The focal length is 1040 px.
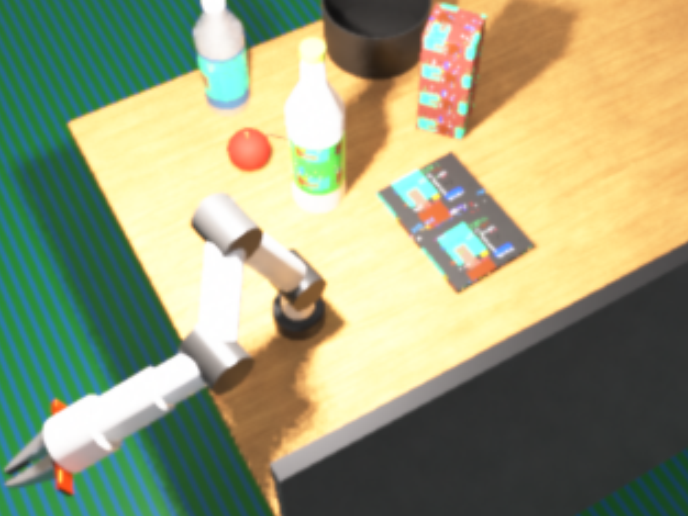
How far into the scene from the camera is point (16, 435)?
202.0cm

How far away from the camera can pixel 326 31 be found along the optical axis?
159.6 centimetres

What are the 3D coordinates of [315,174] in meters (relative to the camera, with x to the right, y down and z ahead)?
(-0.039, -0.114, 1.411)

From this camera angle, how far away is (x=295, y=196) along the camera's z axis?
4.889 ft

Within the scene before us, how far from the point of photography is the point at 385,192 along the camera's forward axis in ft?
4.91

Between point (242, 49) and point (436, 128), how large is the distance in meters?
0.31

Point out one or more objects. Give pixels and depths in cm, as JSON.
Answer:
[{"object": "box", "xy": [449, 71], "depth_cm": 143.6}, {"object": "bottle", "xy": [223, 58], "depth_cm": 147.2}, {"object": "pot", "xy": [365, 9], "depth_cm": 169.1}, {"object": "book", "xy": [453, 222], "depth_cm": 146.7}]

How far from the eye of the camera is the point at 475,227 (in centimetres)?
146.3

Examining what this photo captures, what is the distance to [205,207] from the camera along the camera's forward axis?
1101 mm

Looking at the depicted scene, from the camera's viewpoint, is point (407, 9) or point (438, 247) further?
point (407, 9)

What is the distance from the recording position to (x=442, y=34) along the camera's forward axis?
54.90 inches

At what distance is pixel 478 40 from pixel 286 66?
1.176 ft

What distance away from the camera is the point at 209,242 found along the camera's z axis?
3.611ft

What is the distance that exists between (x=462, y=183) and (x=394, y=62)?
0.23 metres

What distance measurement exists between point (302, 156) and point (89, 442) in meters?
0.48

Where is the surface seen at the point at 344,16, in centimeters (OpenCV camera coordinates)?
(0.0, -39.3, 168.4)
